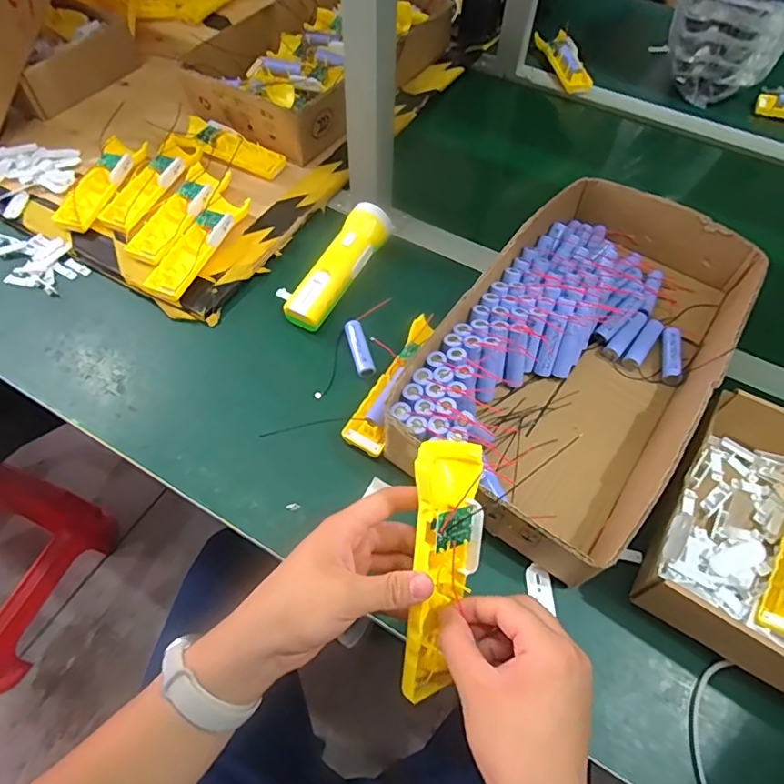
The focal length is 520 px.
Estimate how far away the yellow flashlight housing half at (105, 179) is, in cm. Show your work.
Opposite edges: (145, 142), (72, 232)
True size ≈ 15.0 cm
Size in the image = √((145 - 72)² + (232 - 142)²) = 116 px
Depth = focal length · true size / size in the image = 520 · 15.0 / 116 = 67.2 cm
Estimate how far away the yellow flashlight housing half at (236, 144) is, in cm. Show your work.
Opposite edges: (187, 123), (282, 171)
True size ≈ 14.6 cm
Size in the image = √((282 - 187)² + (171 - 123)²) = 106 px
Depth = focal length · true size / size in the image = 520 · 14.6 / 106 = 71.6 cm
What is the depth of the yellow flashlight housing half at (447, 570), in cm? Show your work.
Opposite edges: (448, 439), (433, 694)
True size ≈ 16.5 cm
Size in the image = √((448 - 433)² + (694 - 439)²) = 255 px
Depth = focal length · true size / size in the image = 520 · 16.5 / 255 = 33.6 cm
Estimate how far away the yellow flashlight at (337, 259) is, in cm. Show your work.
Opposite edges: (381, 208), (293, 324)
True size ≈ 16.9 cm
Size in the image = √((381 - 293)² + (324 - 208)²) = 146 px
Depth = focal length · true size / size in the image = 520 · 16.9 / 146 = 60.2 cm
